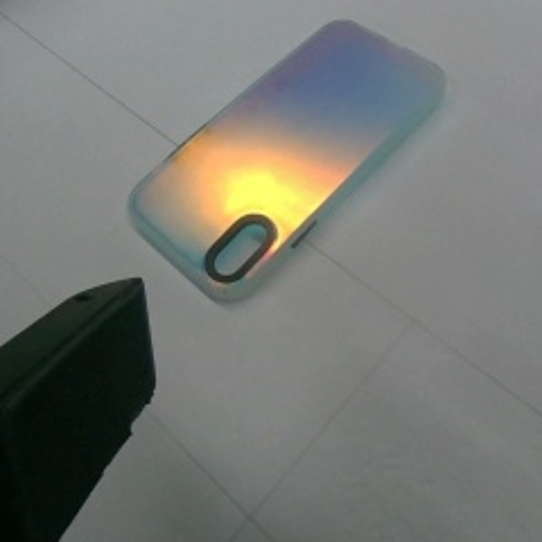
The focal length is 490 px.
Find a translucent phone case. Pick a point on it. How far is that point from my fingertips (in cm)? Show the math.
Where the fingertips would meet: at (385, 299), depth ≈ 11.2 cm
Translucent phone case: at (235, 197), depth ≈ 21.8 cm
Ahead = object depth − fingertip depth = 21.8 − 11.2 = 10.6 cm
Right of the fingertips ≈ -5.8 cm
Down from the fingertips ≈ -3.9 cm
Distance = √(ahead² + right² + down²) = √(10.6² + (-5.8)² + (-3.9)²) = 12.7 cm
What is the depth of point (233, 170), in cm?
22.4
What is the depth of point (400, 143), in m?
0.228
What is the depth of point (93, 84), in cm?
26.3
